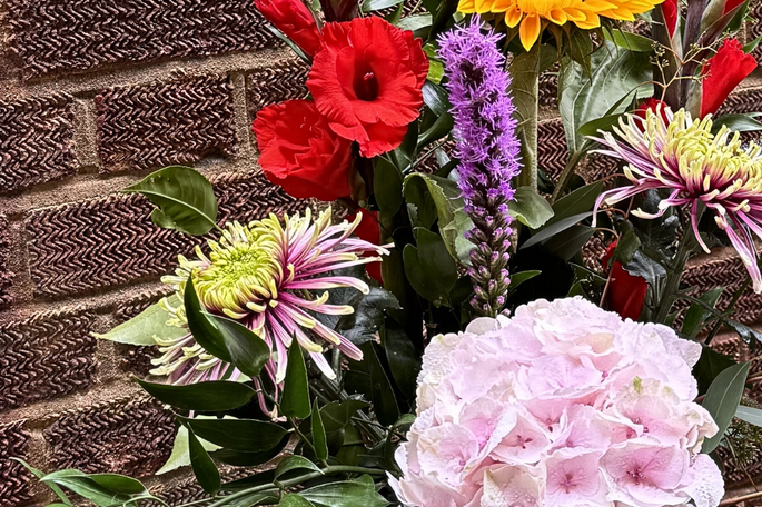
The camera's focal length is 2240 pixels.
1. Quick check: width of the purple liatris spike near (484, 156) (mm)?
Around 28 mm, I'd say.
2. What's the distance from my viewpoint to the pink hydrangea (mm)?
Roughly 1047 mm from the viewpoint.
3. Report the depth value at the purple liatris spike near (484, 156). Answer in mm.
I'd say 1091 mm.
